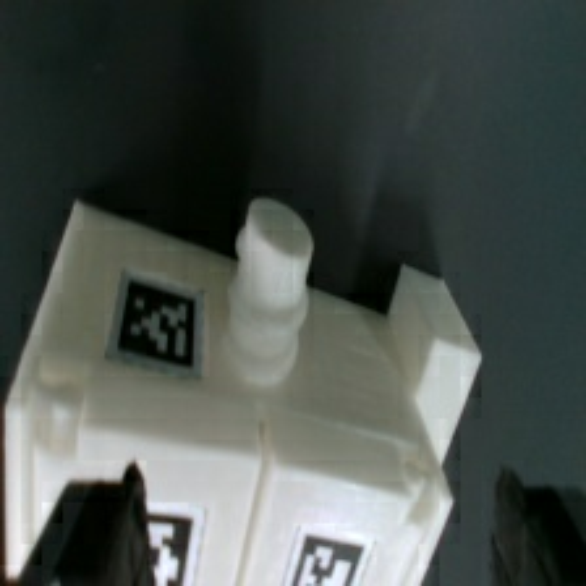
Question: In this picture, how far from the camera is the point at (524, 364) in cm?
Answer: 20.1 centimetres.

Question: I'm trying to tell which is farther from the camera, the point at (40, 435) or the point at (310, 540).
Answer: The point at (310, 540).

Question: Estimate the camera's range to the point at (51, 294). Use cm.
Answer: 11.3 centimetres.

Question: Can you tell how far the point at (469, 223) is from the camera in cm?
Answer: 17.0 centimetres.

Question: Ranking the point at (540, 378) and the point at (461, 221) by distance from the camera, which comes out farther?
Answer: The point at (540, 378).

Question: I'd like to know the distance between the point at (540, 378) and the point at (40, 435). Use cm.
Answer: 21.1 centimetres.

